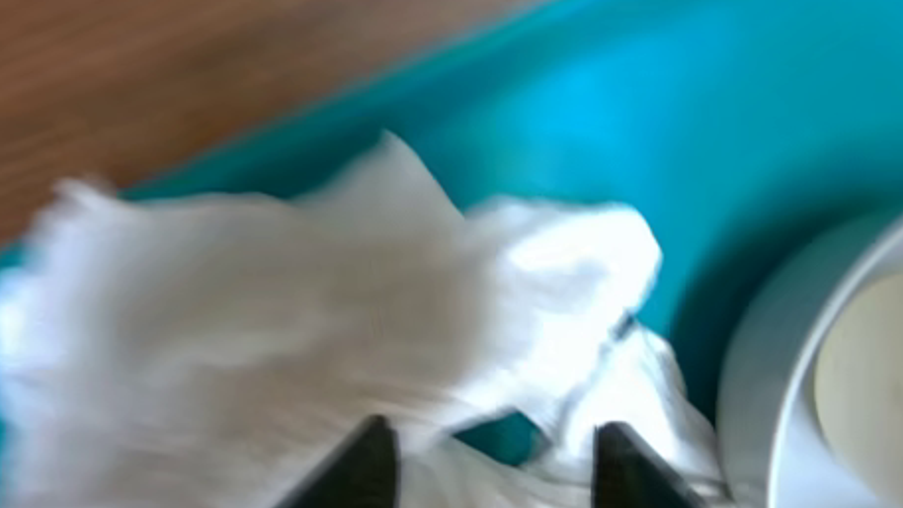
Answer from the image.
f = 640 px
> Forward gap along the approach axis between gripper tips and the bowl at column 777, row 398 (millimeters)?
26 mm.
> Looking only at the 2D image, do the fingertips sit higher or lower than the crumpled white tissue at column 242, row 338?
Lower.
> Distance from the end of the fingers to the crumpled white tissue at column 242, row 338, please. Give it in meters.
0.060 m.
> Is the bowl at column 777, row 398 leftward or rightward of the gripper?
Right.
